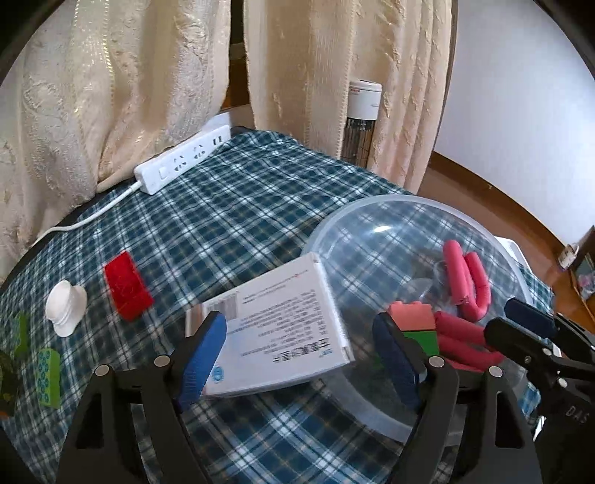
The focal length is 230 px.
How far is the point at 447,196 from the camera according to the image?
1.65m

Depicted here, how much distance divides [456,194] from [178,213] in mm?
2219

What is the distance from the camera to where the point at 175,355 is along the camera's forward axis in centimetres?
7.2

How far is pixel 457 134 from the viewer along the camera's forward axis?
1.66 m

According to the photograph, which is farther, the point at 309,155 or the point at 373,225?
the point at 309,155

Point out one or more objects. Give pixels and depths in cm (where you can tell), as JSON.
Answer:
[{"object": "white medicine box", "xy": [283, 328], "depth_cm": 11.5}, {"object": "red brick", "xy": [126, 290], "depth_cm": 15.0}, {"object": "clear plastic bowl", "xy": [372, 203]}, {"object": "white knob", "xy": [65, 307]}, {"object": "white power strip", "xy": [182, 162], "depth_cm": 30.5}]

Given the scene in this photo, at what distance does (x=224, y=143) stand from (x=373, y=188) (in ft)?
0.86

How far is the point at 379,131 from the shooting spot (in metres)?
0.69

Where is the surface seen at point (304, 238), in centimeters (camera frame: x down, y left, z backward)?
(-1.3, -0.5, -21.7)

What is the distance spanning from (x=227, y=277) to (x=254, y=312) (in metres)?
0.07

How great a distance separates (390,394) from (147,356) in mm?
179

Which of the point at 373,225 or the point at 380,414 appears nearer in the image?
the point at 380,414

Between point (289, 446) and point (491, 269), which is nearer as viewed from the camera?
point (289, 446)

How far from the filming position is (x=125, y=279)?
15.8cm

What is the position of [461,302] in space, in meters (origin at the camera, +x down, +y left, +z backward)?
(0.041, -0.135, -0.152)

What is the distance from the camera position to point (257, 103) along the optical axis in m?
0.41

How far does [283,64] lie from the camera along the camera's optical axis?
1.196 ft

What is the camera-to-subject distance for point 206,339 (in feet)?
0.29
